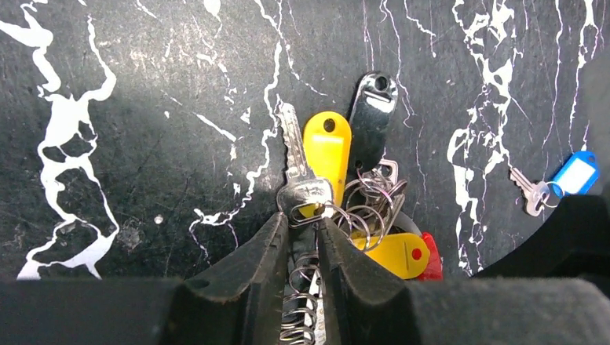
pixel (464,36) z distance from camera: 7.2 in
further back: pixel (553,235) or pixel (496,118): Pixel (496,118)
sensor-to-pixel (363,153) distance: 6.2 in
